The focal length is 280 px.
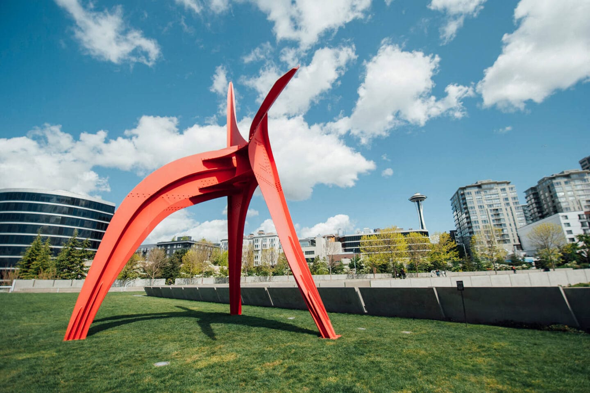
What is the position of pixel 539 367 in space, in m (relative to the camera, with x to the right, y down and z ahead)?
(4.48, 3.14, 5.07)

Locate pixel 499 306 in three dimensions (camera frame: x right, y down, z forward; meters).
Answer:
(6.79, 3.66, 9.18)

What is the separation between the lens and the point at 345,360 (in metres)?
5.89

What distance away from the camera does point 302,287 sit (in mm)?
7977

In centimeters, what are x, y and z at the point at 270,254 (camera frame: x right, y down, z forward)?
(-566, 1347, 6431)

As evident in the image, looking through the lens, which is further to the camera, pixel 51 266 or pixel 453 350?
pixel 51 266

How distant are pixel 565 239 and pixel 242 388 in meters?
91.1

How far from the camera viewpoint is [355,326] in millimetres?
9594

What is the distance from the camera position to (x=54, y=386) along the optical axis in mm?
4598

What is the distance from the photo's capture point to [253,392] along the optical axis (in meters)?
4.41

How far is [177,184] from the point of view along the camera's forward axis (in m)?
9.91

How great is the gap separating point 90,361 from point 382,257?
4983 cm

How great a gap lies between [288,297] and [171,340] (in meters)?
7.66

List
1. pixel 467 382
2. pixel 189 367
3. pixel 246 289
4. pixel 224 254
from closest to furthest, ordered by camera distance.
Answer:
pixel 467 382, pixel 189 367, pixel 246 289, pixel 224 254

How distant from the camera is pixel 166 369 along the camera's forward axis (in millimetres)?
5535

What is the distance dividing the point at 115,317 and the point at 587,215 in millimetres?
113001

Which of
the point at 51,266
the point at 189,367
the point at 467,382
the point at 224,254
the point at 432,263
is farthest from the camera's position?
the point at 224,254

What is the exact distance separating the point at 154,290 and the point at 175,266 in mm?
27473

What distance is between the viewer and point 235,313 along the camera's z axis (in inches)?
489

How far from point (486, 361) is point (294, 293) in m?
9.79

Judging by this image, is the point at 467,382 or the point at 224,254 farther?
the point at 224,254

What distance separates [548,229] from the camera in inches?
2158

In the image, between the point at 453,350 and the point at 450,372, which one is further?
the point at 453,350
